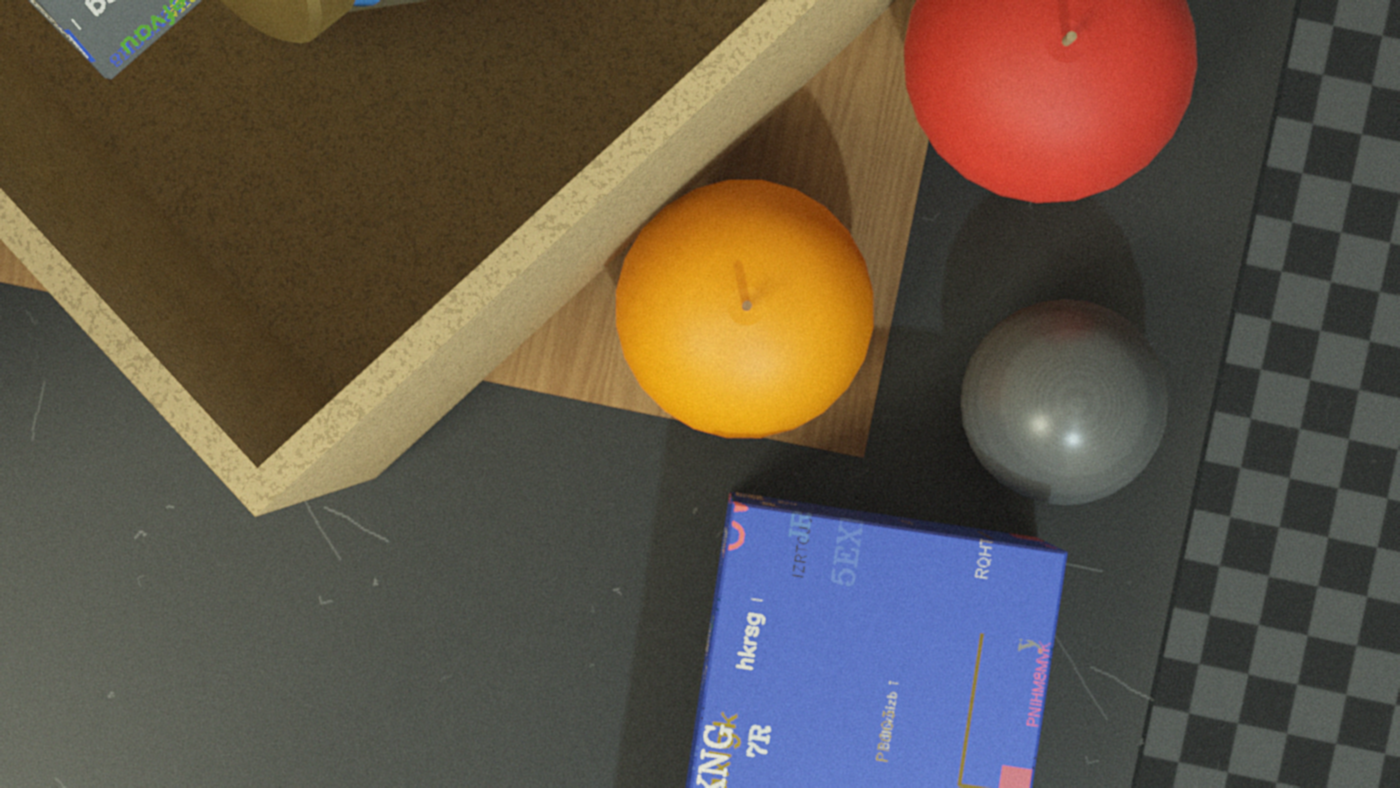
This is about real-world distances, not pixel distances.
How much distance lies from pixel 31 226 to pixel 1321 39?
39.30 inches

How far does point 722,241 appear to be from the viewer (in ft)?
2.471

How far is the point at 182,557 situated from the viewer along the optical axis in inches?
32.14

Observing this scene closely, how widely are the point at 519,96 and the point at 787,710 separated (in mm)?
193

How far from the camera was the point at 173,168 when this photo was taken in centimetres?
81.1

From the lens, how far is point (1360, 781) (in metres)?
1.471

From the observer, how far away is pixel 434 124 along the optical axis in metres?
0.811

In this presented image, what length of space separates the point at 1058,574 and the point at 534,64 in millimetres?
209

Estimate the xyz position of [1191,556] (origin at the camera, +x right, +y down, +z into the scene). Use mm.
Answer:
(253, 84, 1470)

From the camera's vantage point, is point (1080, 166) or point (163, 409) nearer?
point (163, 409)

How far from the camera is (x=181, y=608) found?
0.817 m

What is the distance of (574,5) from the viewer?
811mm

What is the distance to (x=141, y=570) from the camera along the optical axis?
816 millimetres

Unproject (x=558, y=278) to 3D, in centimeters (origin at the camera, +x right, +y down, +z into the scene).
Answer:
(-3.5, -2.8, 70.0)

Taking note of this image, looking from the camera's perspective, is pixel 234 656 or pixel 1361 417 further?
pixel 1361 417

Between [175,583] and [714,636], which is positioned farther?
[175,583]

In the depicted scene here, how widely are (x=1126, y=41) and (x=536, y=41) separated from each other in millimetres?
172

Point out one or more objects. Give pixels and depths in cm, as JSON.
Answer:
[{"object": "ball", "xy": [1064, 402], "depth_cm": 76.0}]
